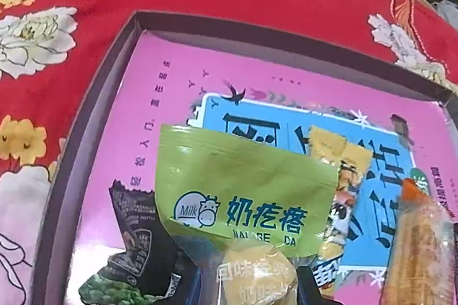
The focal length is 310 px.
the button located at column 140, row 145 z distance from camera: Not in the image
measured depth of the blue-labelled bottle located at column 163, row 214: Blue-labelled bottle not visible
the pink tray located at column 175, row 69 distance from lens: 208 millimetres
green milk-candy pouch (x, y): column 242, row 196
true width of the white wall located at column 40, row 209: Not in view
